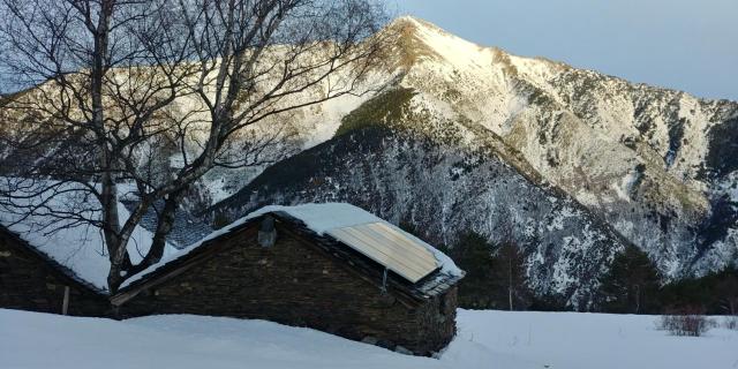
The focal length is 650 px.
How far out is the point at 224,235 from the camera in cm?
1213

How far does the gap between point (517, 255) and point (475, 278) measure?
670 cm

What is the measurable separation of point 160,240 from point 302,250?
3635 millimetres

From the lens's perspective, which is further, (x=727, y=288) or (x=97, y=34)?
(x=727, y=288)

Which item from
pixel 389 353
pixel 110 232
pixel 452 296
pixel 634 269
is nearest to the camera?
pixel 389 353

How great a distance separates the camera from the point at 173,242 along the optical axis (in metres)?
26.9

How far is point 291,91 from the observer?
44.1 feet

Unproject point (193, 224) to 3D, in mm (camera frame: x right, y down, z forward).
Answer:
(-8422, 1905, 31250)

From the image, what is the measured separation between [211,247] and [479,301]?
32538mm

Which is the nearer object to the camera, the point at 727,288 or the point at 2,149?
the point at 2,149

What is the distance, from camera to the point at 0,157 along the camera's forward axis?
491 inches

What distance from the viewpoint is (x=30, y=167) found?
40.9ft

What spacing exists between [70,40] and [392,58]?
21.6ft

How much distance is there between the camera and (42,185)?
13.4 metres

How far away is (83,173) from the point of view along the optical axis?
40.4ft

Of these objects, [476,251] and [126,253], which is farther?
[476,251]

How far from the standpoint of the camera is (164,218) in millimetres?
13602

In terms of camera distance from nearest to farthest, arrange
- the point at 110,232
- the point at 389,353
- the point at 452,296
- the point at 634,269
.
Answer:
the point at 389,353
the point at 110,232
the point at 452,296
the point at 634,269

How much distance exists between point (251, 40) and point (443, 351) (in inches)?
289

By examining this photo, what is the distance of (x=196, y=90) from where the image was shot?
1263 centimetres

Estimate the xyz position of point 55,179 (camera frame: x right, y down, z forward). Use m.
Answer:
(-6.40, -0.11, 13.33)

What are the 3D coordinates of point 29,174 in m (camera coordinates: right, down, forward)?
(-6.17, -0.18, 11.86)

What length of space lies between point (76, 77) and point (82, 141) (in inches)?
50.1
